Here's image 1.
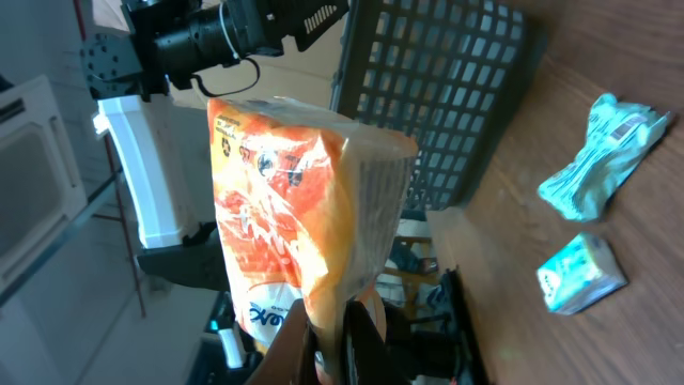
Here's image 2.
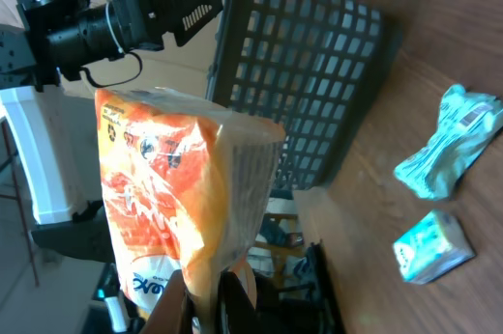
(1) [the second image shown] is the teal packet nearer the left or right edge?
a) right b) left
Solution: a)
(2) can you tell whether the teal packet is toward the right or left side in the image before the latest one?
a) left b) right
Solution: b)
